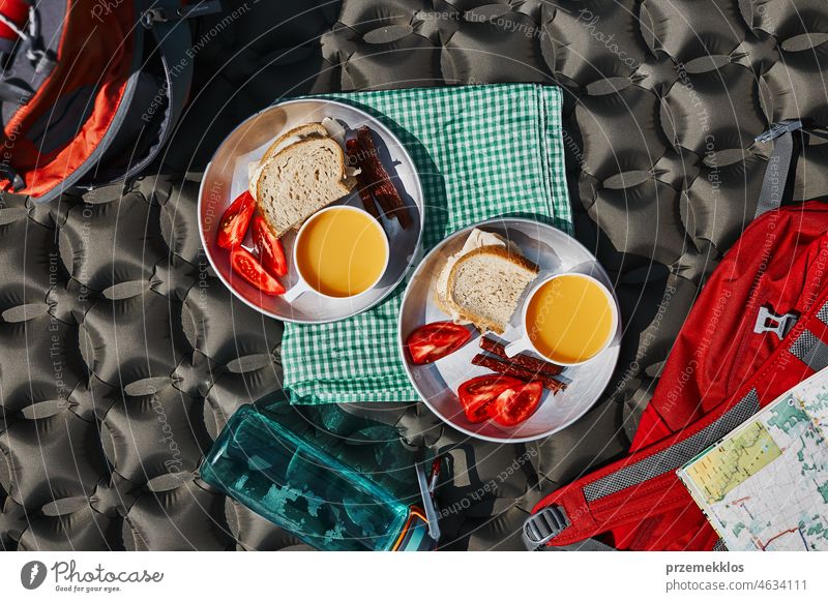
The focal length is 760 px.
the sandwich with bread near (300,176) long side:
4.3 in
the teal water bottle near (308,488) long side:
9.3 in
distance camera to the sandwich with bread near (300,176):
27.8 in
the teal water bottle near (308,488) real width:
3.4 in
